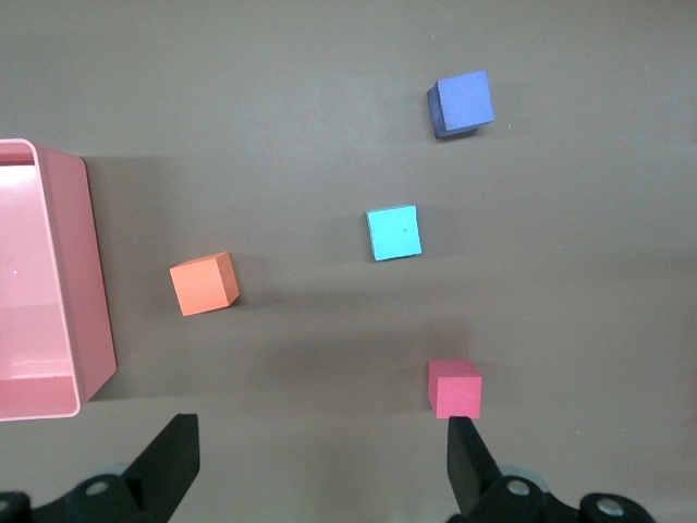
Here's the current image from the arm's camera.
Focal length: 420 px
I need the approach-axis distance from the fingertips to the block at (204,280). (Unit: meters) ~0.359 m
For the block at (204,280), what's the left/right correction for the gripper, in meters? left 0.173 m
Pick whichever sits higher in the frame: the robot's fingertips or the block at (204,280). the block at (204,280)
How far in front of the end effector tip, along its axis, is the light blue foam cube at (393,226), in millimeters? ~357 mm
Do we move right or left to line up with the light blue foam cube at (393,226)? right
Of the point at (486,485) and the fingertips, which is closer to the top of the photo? the fingertips
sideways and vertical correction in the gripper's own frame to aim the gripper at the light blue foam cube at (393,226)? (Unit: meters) right 0.060 m, up 0.080 m
